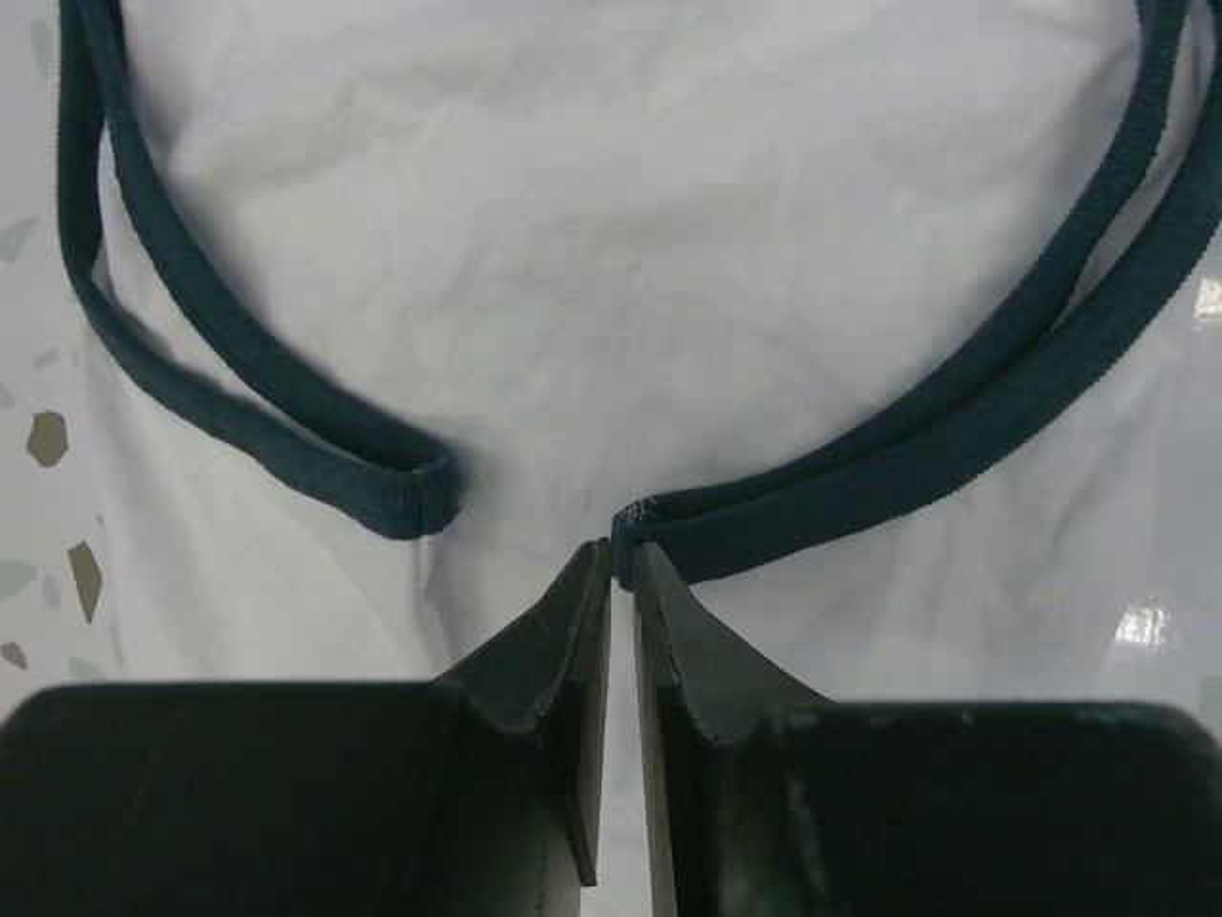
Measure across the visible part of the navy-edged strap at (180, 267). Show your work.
Physical size: about 13.6 cm
Endpoints: (59, 105), (379, 533)
Size in pixels = sqrt((379 - 59)^2 + (533 - 105)^2) = 534 px
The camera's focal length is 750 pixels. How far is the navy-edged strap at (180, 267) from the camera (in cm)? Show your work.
Distance from the camera = focal length * physical size / size in pixels = 750 * 13.6 / 534 = 19.1 cm
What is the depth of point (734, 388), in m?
0.177
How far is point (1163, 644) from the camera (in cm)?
16.7
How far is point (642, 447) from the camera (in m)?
0.185
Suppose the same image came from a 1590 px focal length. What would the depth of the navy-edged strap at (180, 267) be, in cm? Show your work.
Distance from the camera = focal length * physical size / size in pixels = 1590 * 13.6 / 534 = 40.5 cm
